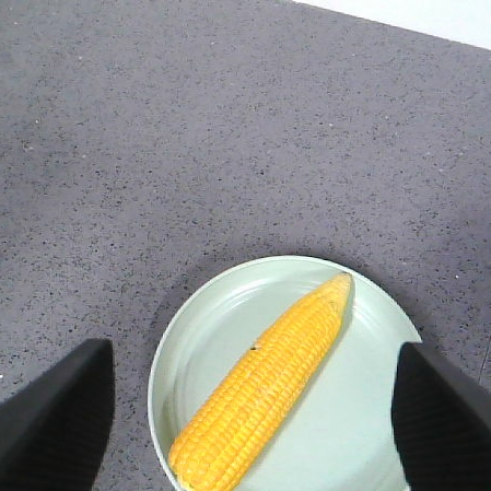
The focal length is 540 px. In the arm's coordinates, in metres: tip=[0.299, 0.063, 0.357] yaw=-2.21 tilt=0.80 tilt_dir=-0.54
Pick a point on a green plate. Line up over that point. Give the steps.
Green plate: pixel (329, 467)
Going straight down, the gripper lands at: (290, 454)
Offset right in the picture ≈ 0.025 m
Offset up in the picture ≈ -0.007 m
Picture right, in the arm's axes = (cos(yaw), sin(yaw)) = (cos(-2.21), sin(-2.21)) = (-0.597, -0.803)
Picture up, in the arm's axes = (-sin(yaw), cos(yaw)) = (0.803, -0.597)
Move = offset right · picture right + offset up · picture up = 0.025 · (-0.597, -0.803) + (-0.007) · (0.803, -0.597) = (-0.021, -0.016) m
Goal = tip + move = (0.299, 0.063) + (-0.021, -0.016) = (0.278, 0.047) m
Length of the move = √((-0.021)² + (-0.016)²) = 0.026 m
Lined up before moving (within 0.02 m)? 0.026 ≥ 0.02, so no
